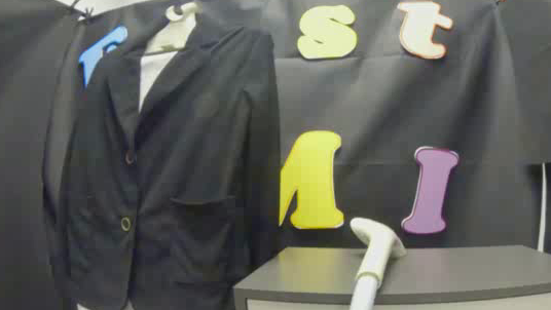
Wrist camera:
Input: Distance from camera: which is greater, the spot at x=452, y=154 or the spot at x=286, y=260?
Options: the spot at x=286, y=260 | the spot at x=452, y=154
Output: the spot at x=452, y=154
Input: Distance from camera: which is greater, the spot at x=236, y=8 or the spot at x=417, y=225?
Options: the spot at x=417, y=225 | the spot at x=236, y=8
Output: the spot at x=236, y=8
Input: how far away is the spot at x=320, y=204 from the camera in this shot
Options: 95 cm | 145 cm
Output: 95 cm
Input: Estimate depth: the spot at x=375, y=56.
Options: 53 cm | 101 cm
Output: 101 cm
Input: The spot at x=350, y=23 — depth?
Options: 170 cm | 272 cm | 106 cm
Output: 106 cm
